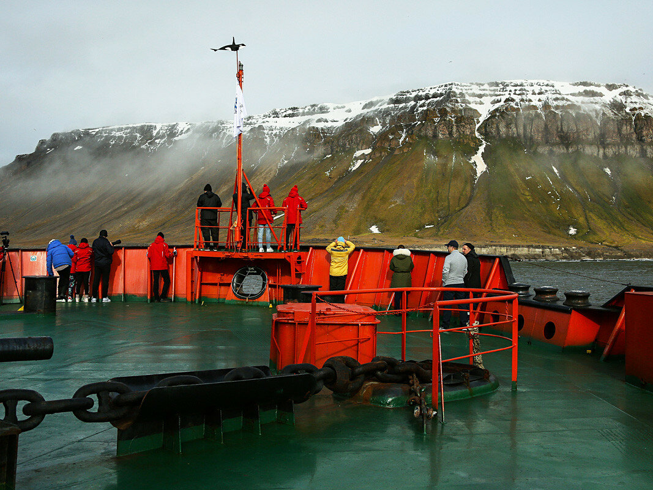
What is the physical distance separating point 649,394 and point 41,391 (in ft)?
22.8

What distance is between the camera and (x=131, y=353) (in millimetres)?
8501

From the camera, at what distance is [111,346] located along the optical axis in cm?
910

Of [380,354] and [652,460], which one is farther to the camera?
[380,354]

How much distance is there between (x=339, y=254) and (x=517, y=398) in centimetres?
801

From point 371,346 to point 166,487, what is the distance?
322 cm

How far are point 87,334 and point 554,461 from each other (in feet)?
28.8

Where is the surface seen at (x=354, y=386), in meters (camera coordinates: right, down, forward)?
(0.28, 1.39, 5.37)

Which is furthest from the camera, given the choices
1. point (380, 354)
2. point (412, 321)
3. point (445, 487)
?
point (412, 321)

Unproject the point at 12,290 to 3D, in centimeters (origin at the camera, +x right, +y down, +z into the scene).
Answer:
(-951, 138, 1661)

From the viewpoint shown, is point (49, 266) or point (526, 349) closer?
point (526, 349)

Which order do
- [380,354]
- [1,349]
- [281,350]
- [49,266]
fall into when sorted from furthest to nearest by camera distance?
[49,266] > [380,354] > [281,350] > [1,349]

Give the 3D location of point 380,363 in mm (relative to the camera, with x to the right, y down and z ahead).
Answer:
(537, 1180, 5447)

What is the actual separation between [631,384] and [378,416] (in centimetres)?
352

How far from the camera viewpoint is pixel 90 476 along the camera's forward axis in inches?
153

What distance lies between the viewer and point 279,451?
4.40 meters

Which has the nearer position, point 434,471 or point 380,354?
point 434,471

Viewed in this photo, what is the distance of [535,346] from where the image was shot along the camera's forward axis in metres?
9.79

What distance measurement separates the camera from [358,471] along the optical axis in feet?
13.2

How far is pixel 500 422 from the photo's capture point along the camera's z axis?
519 cm

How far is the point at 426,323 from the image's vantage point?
485 inches

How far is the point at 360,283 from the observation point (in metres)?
15.0

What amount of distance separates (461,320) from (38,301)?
9.68 meters
